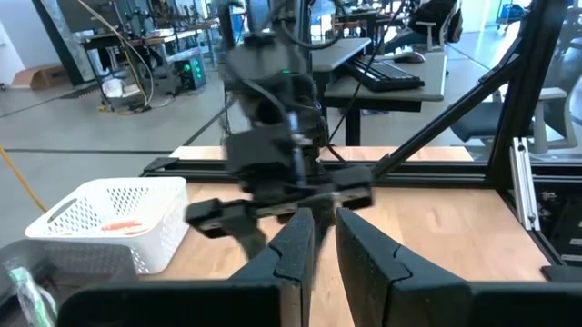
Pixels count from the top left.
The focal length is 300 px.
Depth of the spot at pixel column 90, row 188 from the viewer in centimeters? A rough figure will do.
52 centimetres

Depth of the spot at pixel column 51, row 237 from the viewer in centimeters? A rough figure will do.
40 centimetres

Depth of the spot at pixel column 197, row 133 from the viewer in centimeters? A rough figure will do.
316 centimetres

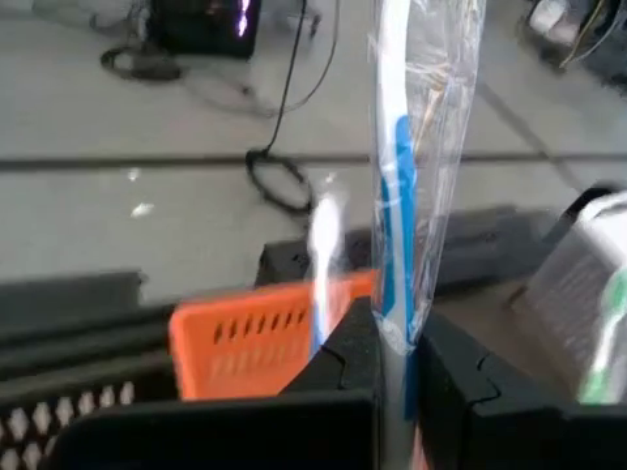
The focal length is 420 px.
Depth of the spot at pixel column 571, row 24 from the viewer in centimeters? A rough figure will do.
368 centimetres

Depth of the spot at pixel column 89, row 204 from the viewer in centimeters? A rough figure will do.
139 centimetres

Depth of the spot at pixel column 68, row 35 from the viewer in centimeters? A rough figure will do.
201 centimetres

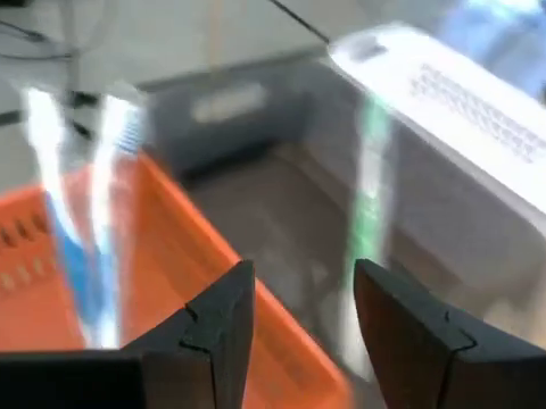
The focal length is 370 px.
Depth of the spot at pixel column 47, row 76 from the viewer in centimeters? A rough figure will do.
156 centimetres

Depth of the spot at pixel column 486, row 278 from the viewer in centimeters? A rough figure will do.
22 centimetres

Depth of the spot at pixel column 31, row 365 from the viewer in centimeters? A rough figure will do.
4 centimetres

